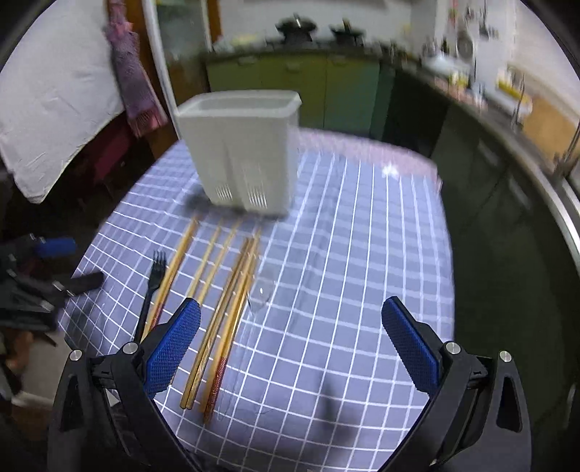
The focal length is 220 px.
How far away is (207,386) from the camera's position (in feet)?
0.625

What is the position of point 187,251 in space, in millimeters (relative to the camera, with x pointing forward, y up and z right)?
(292, -16, -141)

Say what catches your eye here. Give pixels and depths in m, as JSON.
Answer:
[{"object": "white slotted plastic utensil holder", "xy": [243, 153], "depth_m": 0.237}]

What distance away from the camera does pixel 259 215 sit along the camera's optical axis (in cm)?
32.3

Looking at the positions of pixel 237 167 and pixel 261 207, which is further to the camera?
pixel 261 207

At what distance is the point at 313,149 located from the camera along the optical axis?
42.1cm

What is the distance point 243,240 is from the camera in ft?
0.980

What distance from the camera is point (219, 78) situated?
1.293 metres

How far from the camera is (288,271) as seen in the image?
0.271 m

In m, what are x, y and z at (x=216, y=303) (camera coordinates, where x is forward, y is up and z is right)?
(0.248, -0.075, -0.085)

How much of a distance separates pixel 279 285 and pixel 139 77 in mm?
1288

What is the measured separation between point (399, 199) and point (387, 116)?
1.298 metres

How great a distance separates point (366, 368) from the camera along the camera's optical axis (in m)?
0.200

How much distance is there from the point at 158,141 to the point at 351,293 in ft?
4.886

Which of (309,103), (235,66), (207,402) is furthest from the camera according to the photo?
(309,103)

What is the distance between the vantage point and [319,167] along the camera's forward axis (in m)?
0.386

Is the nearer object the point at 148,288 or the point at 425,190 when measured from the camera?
the point at 148,288

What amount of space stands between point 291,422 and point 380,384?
10.0 centimetres
